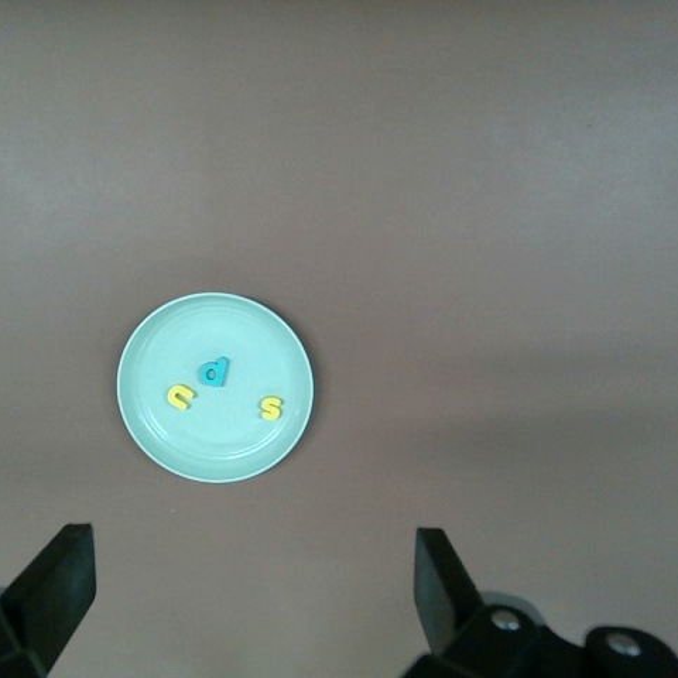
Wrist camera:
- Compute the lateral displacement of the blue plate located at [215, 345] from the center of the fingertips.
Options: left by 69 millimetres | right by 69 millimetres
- left by 69 millimetres
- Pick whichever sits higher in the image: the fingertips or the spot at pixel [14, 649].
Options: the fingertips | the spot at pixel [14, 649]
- the fingertips
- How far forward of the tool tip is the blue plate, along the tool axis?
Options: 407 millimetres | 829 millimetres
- 407 millimetres
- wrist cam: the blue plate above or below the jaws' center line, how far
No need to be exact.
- Up by 9 millimetres
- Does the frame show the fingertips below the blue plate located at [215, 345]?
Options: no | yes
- yes
